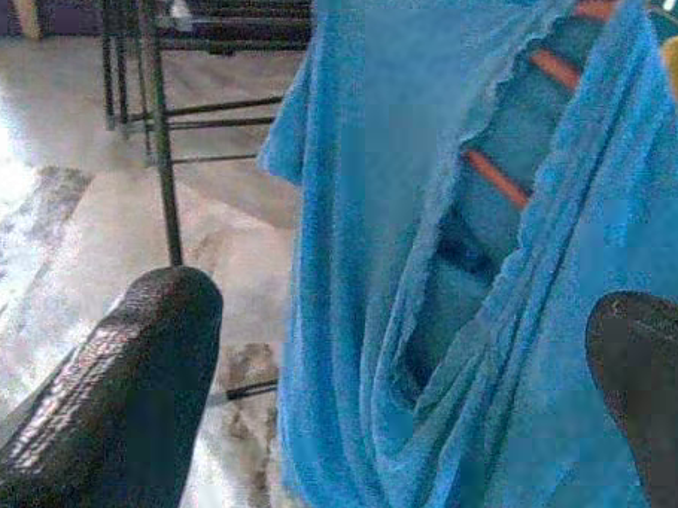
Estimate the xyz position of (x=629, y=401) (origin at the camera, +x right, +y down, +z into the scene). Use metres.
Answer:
(0.043, 0.022, 0.088)

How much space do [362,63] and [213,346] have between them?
0.35 metres

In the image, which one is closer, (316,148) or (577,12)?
(577,12)

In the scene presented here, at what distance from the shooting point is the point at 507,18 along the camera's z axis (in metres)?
0.32

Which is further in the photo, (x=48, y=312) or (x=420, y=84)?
(x=48, y=312)

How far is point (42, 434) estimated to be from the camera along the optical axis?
0.06 metres

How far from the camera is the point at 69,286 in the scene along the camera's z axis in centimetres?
102.2

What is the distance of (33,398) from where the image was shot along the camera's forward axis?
0.07 metres

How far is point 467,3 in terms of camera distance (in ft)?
1.10

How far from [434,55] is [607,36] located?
11.1 cm

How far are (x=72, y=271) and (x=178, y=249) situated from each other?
14.61 inches

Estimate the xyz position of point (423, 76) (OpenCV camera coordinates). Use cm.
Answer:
(5.3, -10.9, 37.4)

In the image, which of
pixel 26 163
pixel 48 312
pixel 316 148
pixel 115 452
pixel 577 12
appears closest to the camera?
pixel 115 452

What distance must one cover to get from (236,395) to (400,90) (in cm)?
63.2

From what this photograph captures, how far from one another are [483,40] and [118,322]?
0.30 metres

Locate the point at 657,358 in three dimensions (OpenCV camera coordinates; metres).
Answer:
(0.043, 0.014, 0.078)

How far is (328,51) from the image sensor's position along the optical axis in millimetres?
439

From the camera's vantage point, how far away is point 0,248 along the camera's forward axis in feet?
3.48

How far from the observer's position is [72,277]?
40.79 inches

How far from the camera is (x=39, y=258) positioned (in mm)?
1056

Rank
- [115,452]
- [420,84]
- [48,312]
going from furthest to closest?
[48,312] > [420,84] > [115,452]

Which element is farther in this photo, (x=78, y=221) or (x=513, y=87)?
(x=78, y=221)

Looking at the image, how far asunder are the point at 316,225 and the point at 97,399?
1.448ft
